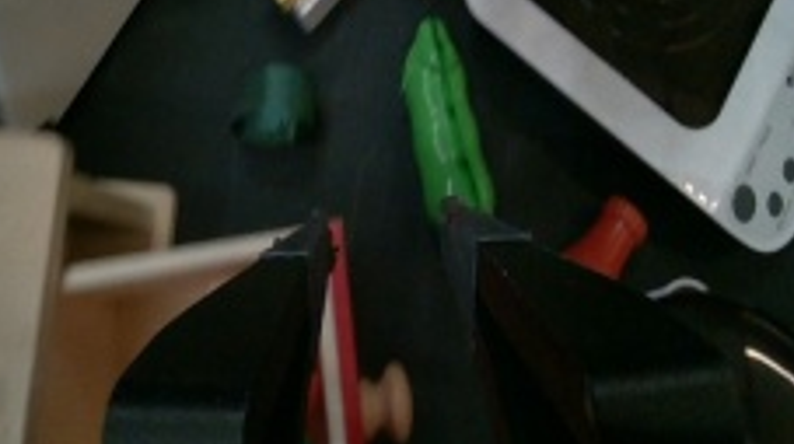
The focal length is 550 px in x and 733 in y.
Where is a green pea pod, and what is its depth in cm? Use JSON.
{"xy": [449, 155], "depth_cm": 26.3}
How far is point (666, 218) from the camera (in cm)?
27.4
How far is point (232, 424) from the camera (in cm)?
7.0
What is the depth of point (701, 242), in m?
0.272
